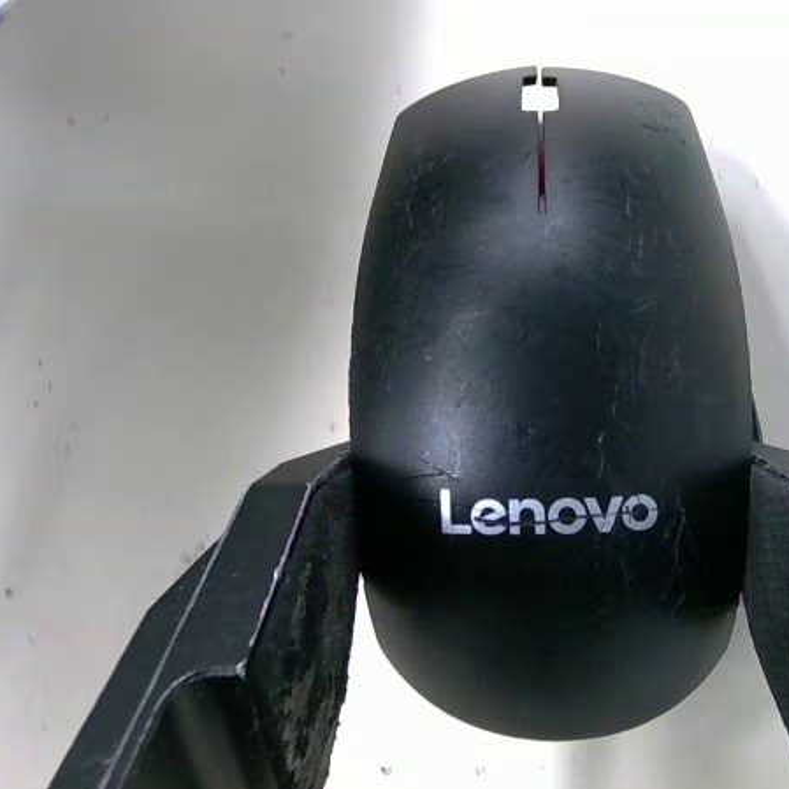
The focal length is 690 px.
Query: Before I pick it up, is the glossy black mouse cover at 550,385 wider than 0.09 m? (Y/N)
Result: N
